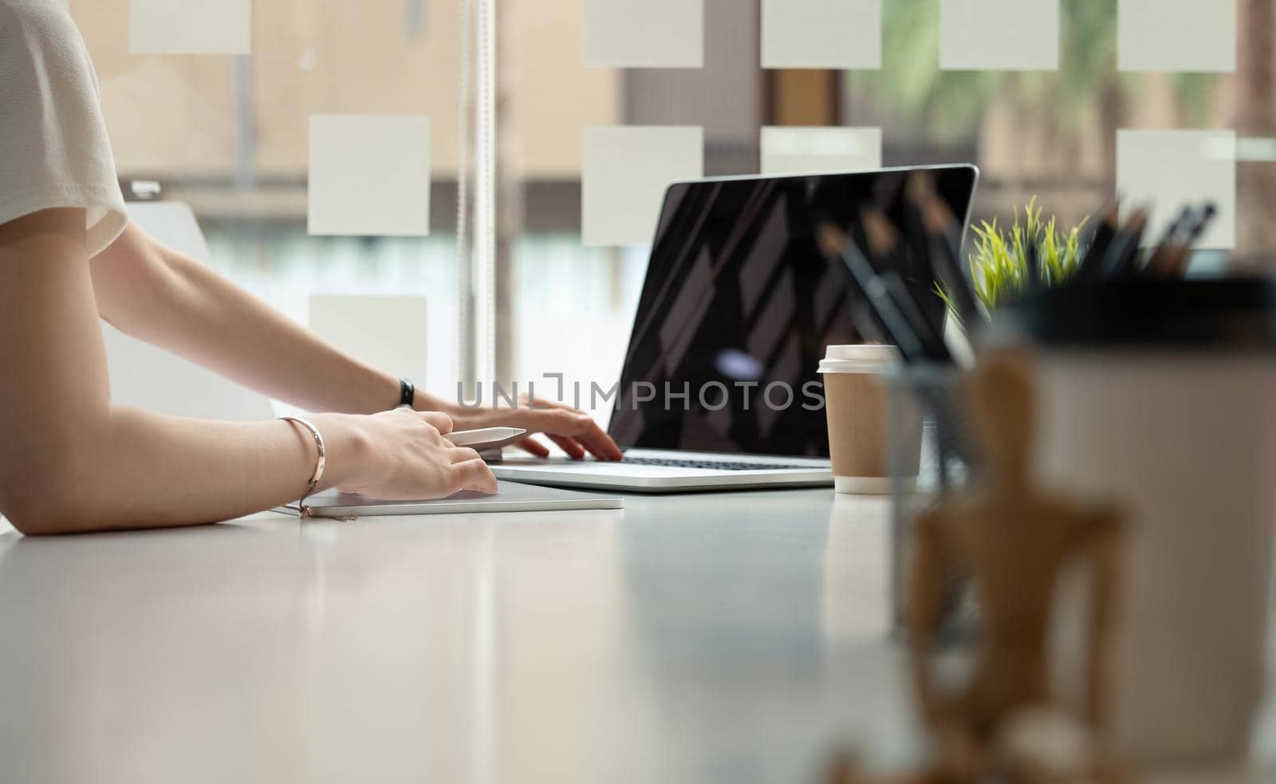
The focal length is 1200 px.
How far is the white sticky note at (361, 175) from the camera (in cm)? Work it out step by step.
Edge pixels: (307, 175), (430, 175)
Real size ~ 22.7 cm
Apparent size = 430 - 307 = 123 px
Depth = focal length * real size / apparent size = 1200 * 22.7 / 123 = 221.5 cm
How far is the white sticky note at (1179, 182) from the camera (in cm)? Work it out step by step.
Edge pixels: (1194, 129), (1194, 248)
Real size ~ 21.8 cm
Apparent size = 248 - 129 = 119 px
Depth = focal length * real size / apparent size = 1200 * 21.8 / 119 = 219.8 cm
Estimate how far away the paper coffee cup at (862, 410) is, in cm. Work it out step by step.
Edge pixels: (857, 344), (857, 495)
Real size ~ 12.9 cm
Apparent size = 495 - 344 = 151 px
Depth = focal length * real size / apparent size = 1200 * 12.9 / 151 = 102.5 cm
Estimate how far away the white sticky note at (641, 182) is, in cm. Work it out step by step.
Edge pixels: (581, 175), (702, 175)
Real size ~ 22.2 cm
Apparent size = 702 - 581 = 121 px
Depth = focal length * real size / apparent size = 1200 * 22.2 / 121 = 220.2 cm
